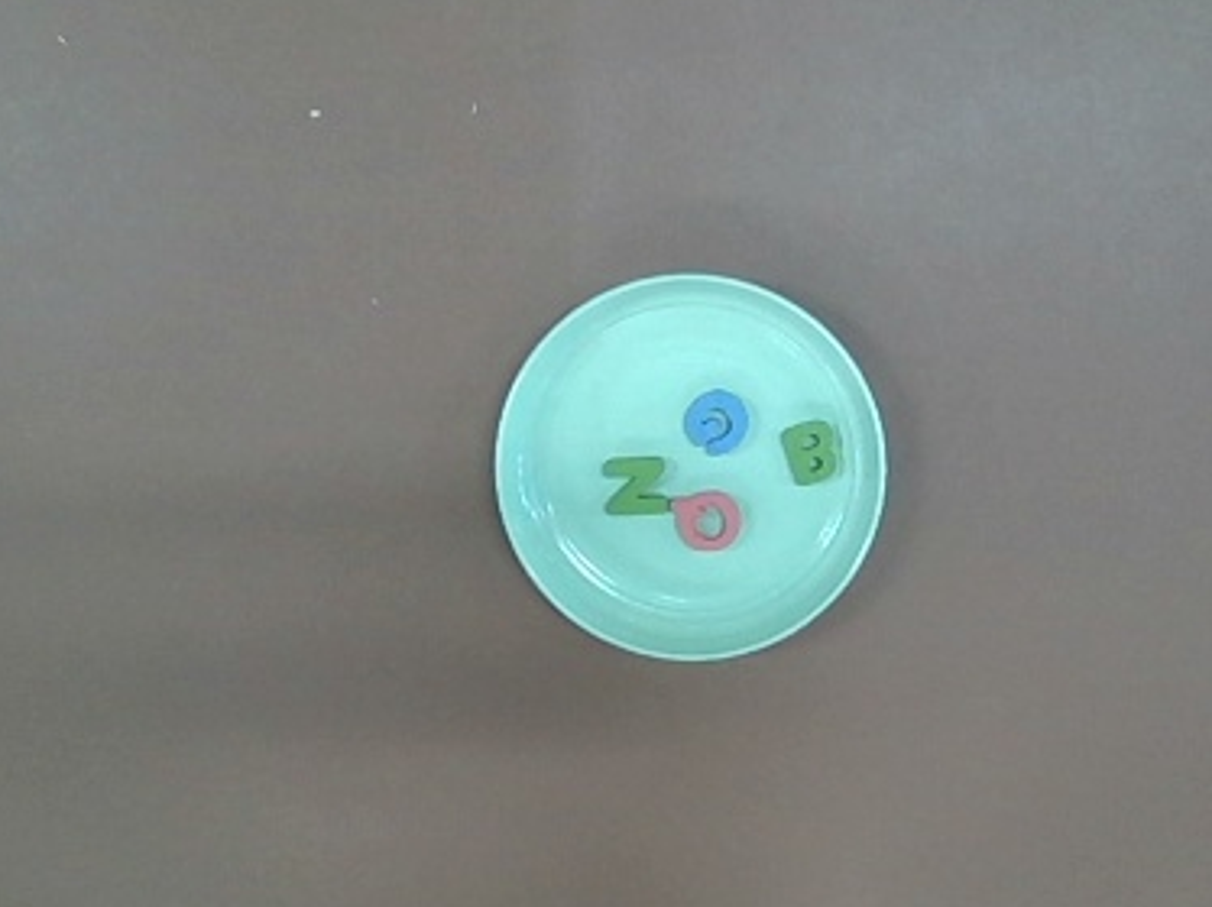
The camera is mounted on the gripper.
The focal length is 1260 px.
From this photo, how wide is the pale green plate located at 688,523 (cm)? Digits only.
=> 19.7
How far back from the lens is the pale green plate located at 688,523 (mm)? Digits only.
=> 660
